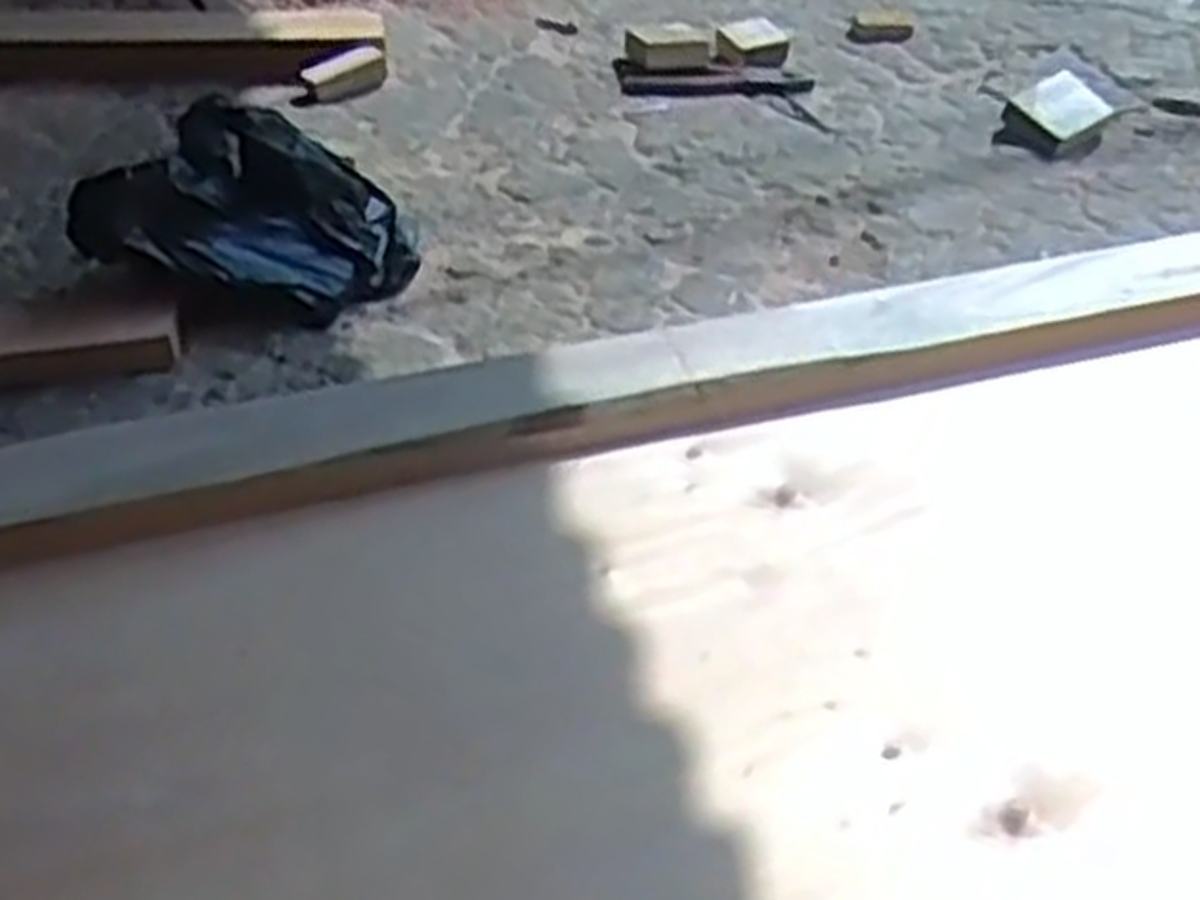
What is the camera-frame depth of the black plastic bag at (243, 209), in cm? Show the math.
Opposite edges: (79, 180), (410, 282)
Actual size across the line of sight ≈ 26.6 cm
Size in the image = sqrt((410 - 79)^2 + (282 - 180)^2) = 346 px
Focal length ≈ 1520 px
Depth = focal length * actual size / size in the image = 1520 * 26.6 / 346 = 116.9 cm
